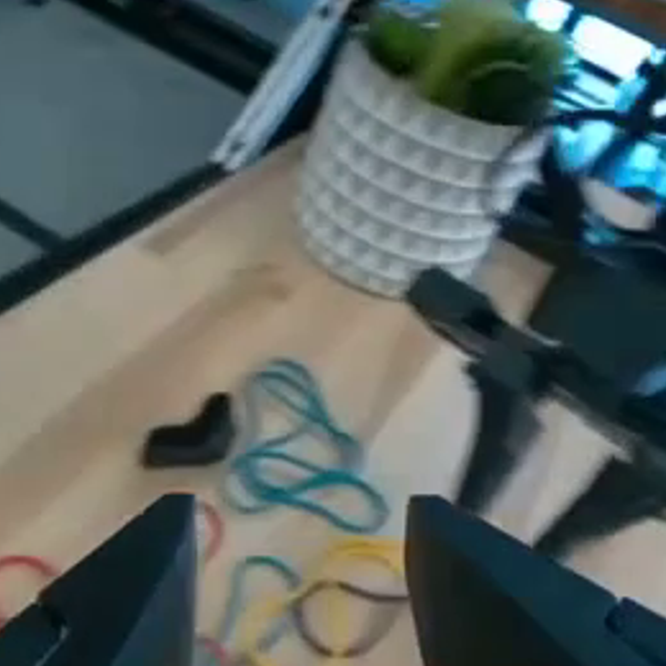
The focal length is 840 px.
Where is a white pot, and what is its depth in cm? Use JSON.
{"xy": [403, 188], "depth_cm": 47.1}
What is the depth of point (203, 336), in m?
0.452
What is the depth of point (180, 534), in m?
0.091
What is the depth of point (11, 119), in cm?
213.8
